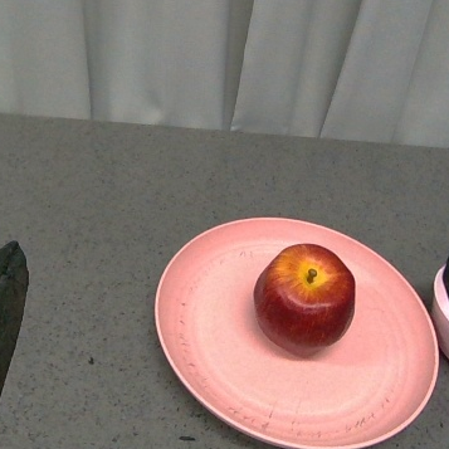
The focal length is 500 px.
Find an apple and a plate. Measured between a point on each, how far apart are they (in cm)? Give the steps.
Apple: pixel (306, 286), depth ≈ 37.7 cm
Plate: pixel (349, 398), depth ≈ 37.9 cm
Gap in the image plane ≈ 9.2 cm
Depth gap = 37.9 − 37.7 = 0.2 cm
Total distance = √(gap in the image plane² + depth gap²) = √(9.2² + 0.2²) = 9.2 cm
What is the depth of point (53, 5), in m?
0.64
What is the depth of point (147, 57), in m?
0.67
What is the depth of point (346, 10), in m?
0.62
